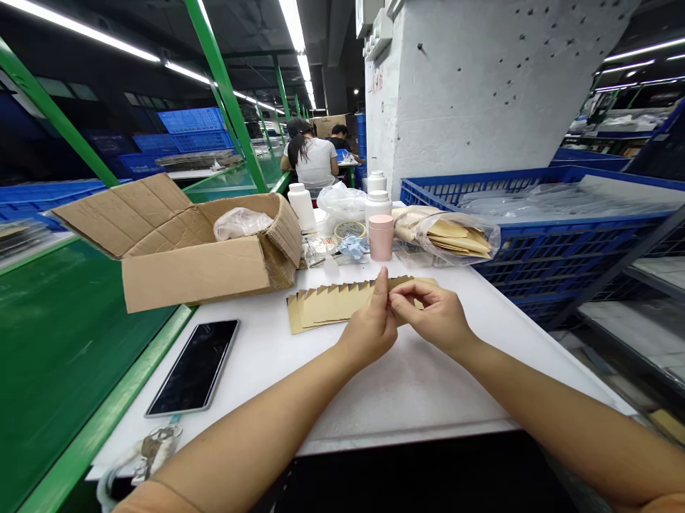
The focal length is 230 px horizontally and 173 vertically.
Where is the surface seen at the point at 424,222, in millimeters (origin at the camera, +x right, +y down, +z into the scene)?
(171, -95, 475)

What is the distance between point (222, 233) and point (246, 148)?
26.56 inches

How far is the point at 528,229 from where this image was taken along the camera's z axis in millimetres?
550

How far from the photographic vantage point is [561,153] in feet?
4.633

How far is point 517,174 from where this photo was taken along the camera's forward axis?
107.0cm

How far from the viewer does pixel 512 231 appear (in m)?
0.556

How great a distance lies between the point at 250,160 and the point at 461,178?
37.39 inches

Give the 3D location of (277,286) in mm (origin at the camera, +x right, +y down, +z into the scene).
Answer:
(-127, 78, 448)

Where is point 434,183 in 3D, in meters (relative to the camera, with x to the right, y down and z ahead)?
(0.408, -0.433, 1.010)

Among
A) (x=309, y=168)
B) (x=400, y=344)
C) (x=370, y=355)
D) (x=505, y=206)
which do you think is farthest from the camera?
(x=309, y=168)

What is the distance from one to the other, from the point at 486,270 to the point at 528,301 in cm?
37.5

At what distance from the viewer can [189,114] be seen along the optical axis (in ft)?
7.463

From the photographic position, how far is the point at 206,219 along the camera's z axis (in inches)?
24.38

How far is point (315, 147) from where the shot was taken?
1599 millimetres

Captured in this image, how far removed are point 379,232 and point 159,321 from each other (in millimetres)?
512

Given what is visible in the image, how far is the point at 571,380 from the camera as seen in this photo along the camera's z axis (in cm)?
29.9

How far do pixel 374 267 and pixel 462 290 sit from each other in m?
0.195

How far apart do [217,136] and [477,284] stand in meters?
3.030

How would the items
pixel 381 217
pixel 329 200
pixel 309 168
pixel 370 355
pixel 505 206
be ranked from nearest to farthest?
pixel 370 355 → pixel 381 217 → pixel 329 200 → pixel 505 206 → pixel 309 168

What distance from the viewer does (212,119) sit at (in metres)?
2.254

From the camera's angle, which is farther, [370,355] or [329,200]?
[329,200]

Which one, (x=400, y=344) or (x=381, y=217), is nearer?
(x=400, y=344)

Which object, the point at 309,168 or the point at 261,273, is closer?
the point at 261,273
